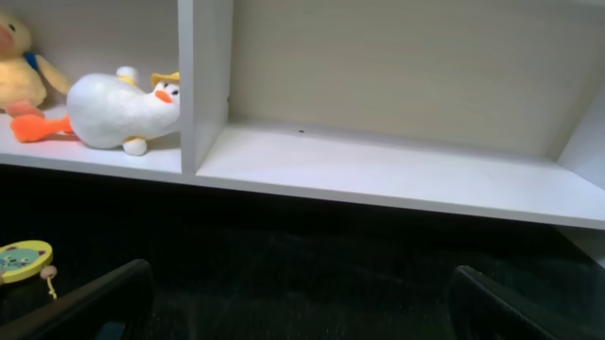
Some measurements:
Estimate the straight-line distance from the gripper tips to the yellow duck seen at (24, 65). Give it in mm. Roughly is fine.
449 millimetres
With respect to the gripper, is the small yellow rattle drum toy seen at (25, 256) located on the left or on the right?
left
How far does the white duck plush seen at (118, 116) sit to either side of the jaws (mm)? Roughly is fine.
left: 179 millimetres
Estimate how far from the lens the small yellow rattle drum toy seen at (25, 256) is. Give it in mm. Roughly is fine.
284 millimetres
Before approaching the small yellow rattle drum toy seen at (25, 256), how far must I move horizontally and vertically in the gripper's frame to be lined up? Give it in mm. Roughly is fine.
left: 257 millimetres, down: 129 millimetres
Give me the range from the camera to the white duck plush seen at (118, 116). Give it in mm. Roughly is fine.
295 millimetres
